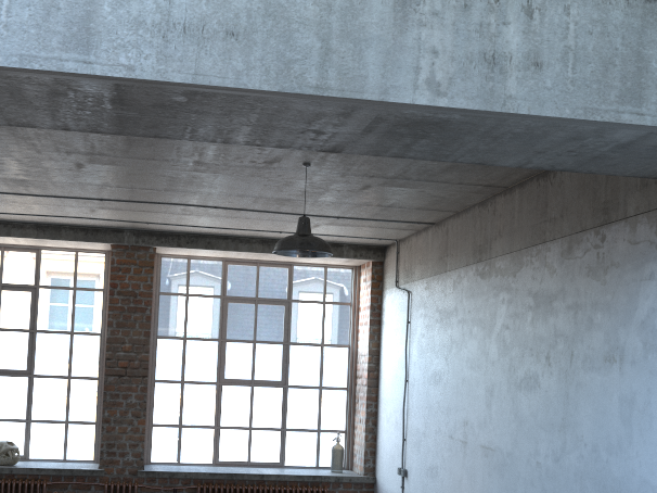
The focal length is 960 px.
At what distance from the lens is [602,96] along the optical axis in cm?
467

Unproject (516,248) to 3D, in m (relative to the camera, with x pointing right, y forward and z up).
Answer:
(1.63, 8.41, -0.02)

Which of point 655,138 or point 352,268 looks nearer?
point 655,138

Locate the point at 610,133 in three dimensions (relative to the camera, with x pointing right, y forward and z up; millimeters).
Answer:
(1400, 4866, 558)

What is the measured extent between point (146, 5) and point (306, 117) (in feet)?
3.12

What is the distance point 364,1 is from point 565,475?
4.18 m

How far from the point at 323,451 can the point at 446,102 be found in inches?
375

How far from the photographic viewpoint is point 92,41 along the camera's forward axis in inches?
166

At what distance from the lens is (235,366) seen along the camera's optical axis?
13240mm

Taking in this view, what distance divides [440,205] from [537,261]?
196cm

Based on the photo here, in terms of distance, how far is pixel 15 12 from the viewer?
4178 millimetres

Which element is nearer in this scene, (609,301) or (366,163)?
(609,301)

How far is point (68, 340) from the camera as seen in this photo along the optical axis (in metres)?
12.8

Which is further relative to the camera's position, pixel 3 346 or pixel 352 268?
pixel 352 268

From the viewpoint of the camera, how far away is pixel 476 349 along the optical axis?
30.2 ft

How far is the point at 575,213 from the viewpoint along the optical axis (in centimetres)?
733

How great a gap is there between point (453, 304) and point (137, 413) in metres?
4.60

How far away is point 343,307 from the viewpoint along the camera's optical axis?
44.7ft

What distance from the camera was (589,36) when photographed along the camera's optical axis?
4.70 metres

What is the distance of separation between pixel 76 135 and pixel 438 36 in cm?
371

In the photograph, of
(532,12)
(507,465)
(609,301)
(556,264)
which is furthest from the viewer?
(507,465)

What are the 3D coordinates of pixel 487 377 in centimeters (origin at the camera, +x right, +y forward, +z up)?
(147, 886, -121)

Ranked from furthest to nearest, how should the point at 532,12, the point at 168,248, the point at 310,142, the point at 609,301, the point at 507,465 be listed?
the point at 168,248
the point at 507,465
the point at 609,301
the point at 310,142
the point at 532,12
